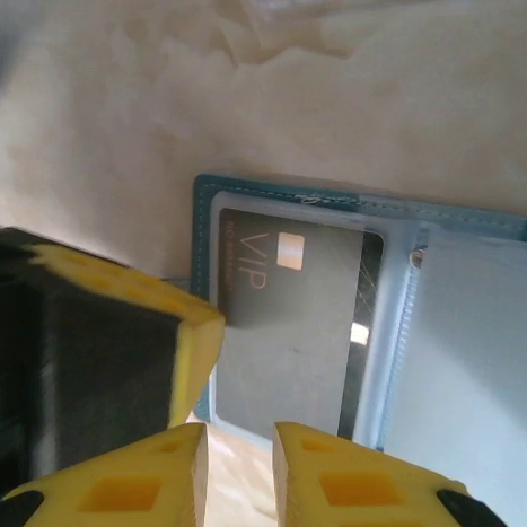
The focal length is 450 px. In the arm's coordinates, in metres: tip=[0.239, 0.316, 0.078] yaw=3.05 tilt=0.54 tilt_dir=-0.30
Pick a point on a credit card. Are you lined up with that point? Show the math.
Credit card: at (295, 327)
Going straight down, the gripper lands at: (330, 336)
Gap right in the picture ≈ -0.012 m
Gap up in the picture ≈ 0.000 m
Picture right, in the arm's axes = (cos(yaw), sin(yaw)) = (cos(3.05), sin(3.05)) = (-0.996, 0.091)
Picture up, in the arm's axes = (-sin(yaw), cos(yaw)) = (-0.091, -0.996)
Move = gap right * picture right + gap up * picture up = -0.012 * (-0.996, 0.091) + 0.000 * (-0.091, -0.996) = (0.012, -0.001) m
New position = tip + move = (0.239, 0.316) + (0.012, -0.001) = (0.251, 0.315) m
Length of the move = sqrt(0.012^2 + (-0.001)^2) = 0.012 m
Lined up (within 0.02 m)? 0.012 < 0.02, so yes
